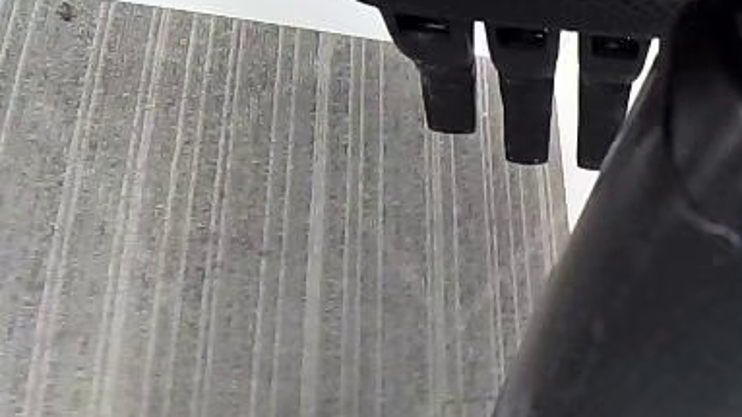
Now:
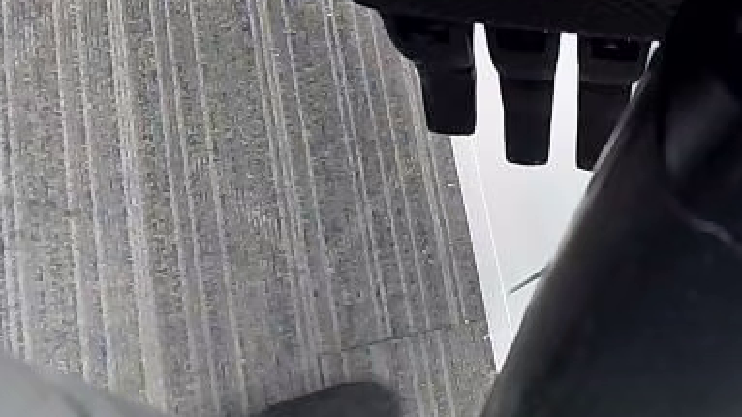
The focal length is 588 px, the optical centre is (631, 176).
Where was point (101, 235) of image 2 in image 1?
[284, 275]
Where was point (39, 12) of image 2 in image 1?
[264, 87]
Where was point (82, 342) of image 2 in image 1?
[254, 366]
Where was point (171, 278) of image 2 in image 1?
[334, 319]
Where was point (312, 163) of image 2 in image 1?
[457, 233]
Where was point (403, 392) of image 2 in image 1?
out of view
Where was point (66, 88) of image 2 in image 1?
[276, 149]
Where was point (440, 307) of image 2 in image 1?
hidden
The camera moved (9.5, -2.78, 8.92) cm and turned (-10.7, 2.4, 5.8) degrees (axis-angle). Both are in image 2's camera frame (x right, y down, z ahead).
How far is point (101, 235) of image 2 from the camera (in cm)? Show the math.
Match in image 1: (284, 275)
Lens distortion: small
With the camera's turn undone = (284, 275) rotated by (10.7, -2.4, -5.8) degrees = (264, 201)
Parallax in x = 264 − 101 = 163 px
Pixels from centre = 264 − 631 = -367 px
Depth = (focal length × move right − pixels from centre × move ahead) / parallax = (588 × 9.5 − (-367) × 8.92) / 163 = (5586 − (-3273.64)) / 163 = 8859.64 / 163 = 54.4 cm
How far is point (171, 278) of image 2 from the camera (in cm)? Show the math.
Match in image 1: (334, 319)
Lens distortion: small
With the camera's turn undone = (334, 319) rotated by (10.7, -2.4, -5.8) degrees = (323, 238)
Parallax in x = 323 − 171 = 152 px
Pixels from centre = 323 − 631 = -308 px
Depth = (focal length × move right − pixels from centre × move ahead) / parallax = (588 × 9.5 − (-308) × 8.92) / 152 = (5586 − (-2747.36)) / 152 = 8333.36 / 152 = 54.8 cm
